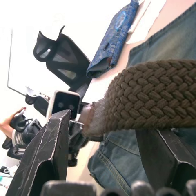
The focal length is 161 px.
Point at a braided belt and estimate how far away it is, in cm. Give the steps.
Location: (164, 94)
Edge pixels: (150, 61), (154, 128)
Size in the image = sqrt((154 - 150)^2 + (128 - 61)^2) = 67 px
True size ≈ 3.1 cm
Depth = focal length * true size / size in the image = 161 * 3.1 / 67 = 7.4 cm
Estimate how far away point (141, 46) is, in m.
0.442
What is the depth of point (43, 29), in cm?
110.1
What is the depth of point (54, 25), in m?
1.111
